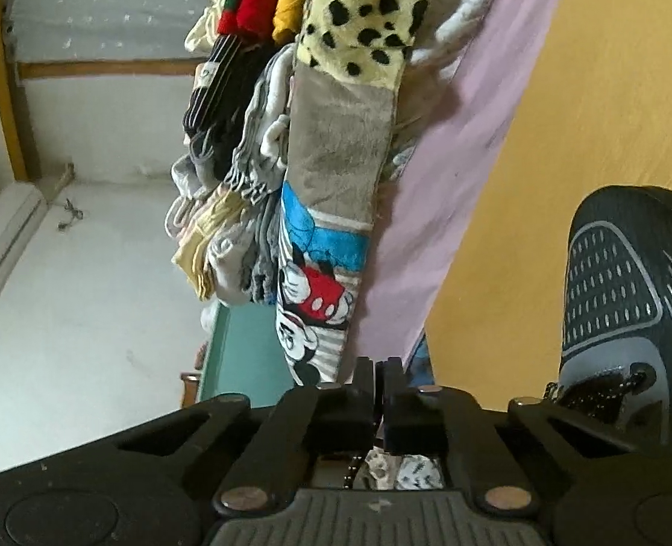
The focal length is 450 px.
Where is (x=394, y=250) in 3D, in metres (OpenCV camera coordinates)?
(0.075, -0.029, 0.577)

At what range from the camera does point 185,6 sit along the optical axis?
1.93 m

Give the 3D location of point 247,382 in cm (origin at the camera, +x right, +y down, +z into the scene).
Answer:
(-27.7, 34.0, 134.7)

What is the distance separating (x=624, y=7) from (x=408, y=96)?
0.845 feet

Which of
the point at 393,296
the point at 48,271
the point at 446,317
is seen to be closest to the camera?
the point at 446,317

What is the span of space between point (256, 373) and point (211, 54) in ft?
3.22

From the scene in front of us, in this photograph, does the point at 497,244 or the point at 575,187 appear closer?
the point at 575,187

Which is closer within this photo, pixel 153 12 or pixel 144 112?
pixel 153 12

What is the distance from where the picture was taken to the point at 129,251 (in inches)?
90.84

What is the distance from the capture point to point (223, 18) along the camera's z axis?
0.67 meters

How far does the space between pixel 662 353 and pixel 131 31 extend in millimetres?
2600

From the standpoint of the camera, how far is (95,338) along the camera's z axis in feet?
6.24

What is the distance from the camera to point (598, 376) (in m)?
0.15

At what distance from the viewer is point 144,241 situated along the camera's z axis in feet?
7.79

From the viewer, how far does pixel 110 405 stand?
1.68 meters

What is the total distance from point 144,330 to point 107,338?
0.19m

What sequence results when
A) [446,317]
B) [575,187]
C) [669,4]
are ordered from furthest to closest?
[446,317] → [575,187] → [669,4]

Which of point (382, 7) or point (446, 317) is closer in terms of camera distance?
point (382, 7)

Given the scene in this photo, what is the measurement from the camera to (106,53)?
207.4 centimetres

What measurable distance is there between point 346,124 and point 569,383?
1.229 ft

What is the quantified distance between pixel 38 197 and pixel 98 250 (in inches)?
26.27

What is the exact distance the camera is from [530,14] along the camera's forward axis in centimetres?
34.0

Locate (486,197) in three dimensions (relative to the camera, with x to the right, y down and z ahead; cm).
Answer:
(14.5, -7.4, 41.5)
